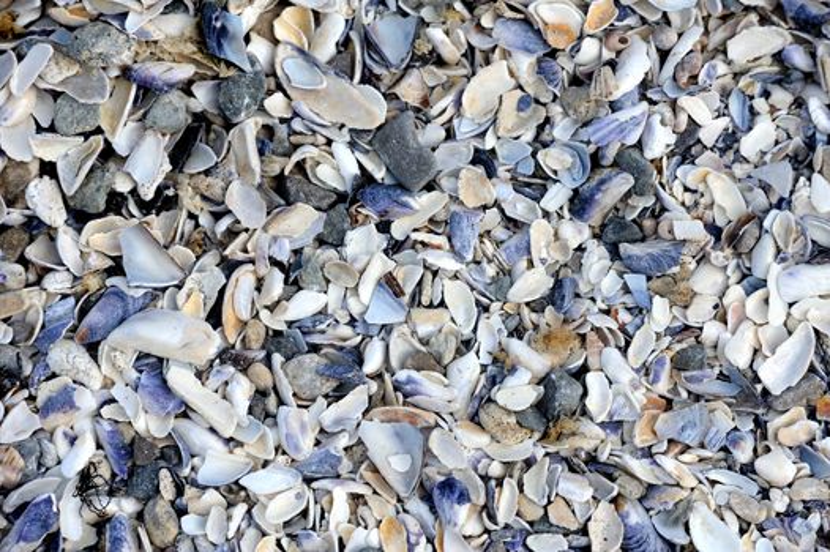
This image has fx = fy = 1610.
Compute the real length of the purple seashell @ x=109, y=314. I need it in cm. 3.4 cm
Estimate the physical length of the white seashell @ x=166, y=336 from the picture. I need it in cm. 4.0 cm
Checking: how far is the purple seashell @ x=109, y=314 from the smooth stone @ x=404, y=152? I need it in cm. 12.8 cm
The white seashell @ x=166, y=336: how wide? I need it in cm. 1.7 cm
